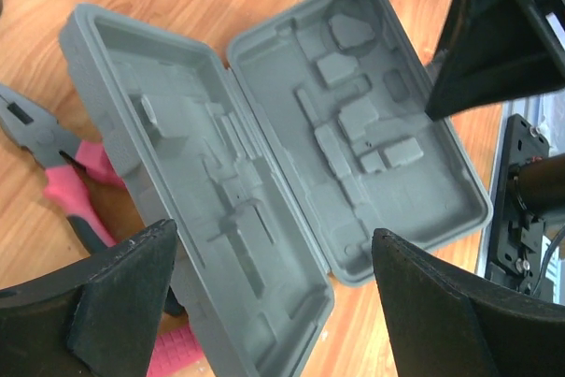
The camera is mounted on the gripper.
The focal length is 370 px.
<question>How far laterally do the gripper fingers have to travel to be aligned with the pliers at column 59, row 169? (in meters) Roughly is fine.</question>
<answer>0.12 meters left</answer>
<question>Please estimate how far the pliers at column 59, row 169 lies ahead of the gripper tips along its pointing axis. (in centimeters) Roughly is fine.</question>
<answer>5 centimeters</answer>
